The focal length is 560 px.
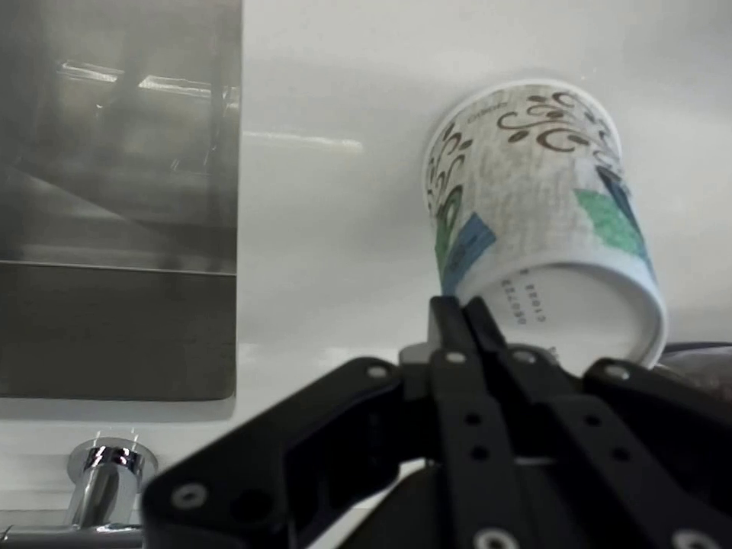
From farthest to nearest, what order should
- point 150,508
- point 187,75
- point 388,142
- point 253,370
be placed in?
point 187,75, point 253,370, point 388,142, point 150,508

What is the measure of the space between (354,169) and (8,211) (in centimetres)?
33.4

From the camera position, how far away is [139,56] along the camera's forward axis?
0.389 metres

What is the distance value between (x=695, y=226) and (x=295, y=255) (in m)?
0.211

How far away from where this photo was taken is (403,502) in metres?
0.087

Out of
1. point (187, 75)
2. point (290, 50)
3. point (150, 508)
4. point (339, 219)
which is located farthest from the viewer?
point (187, 75)

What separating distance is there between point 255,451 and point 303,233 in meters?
0.190

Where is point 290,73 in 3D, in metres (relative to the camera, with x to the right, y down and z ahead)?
(-0.032, -0.084, 0.232)

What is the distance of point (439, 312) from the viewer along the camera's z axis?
0.155 meters

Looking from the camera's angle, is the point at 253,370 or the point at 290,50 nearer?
the point at 290,50

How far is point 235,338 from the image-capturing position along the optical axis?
0.314m

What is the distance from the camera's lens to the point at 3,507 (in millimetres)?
376

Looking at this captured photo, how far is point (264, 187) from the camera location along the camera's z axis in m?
0.261

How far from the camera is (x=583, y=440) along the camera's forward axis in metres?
0.092

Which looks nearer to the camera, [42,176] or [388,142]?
[388,142]

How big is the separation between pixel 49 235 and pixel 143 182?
9.5cm

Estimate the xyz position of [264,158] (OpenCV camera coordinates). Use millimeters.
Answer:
(-46, -53, 252)

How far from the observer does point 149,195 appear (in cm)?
44.8

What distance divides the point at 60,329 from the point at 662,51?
0.409m

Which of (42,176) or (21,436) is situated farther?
(42,176)

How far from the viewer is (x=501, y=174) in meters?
0.181

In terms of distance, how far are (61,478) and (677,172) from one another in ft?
1.343

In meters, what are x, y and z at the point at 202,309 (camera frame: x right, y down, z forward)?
(-0.133, 0.029, 0.452)
